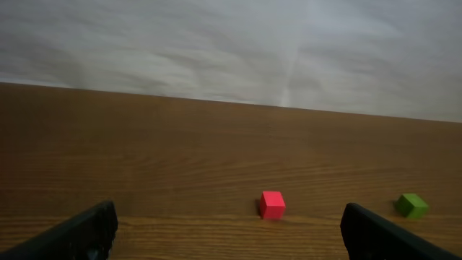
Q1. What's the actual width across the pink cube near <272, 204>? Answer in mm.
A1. 35 mm

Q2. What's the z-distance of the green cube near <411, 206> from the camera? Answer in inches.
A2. 14.0 in

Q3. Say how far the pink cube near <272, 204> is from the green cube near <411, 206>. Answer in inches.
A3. 9.0 in

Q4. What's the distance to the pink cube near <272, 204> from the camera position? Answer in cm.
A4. 31.0 cm

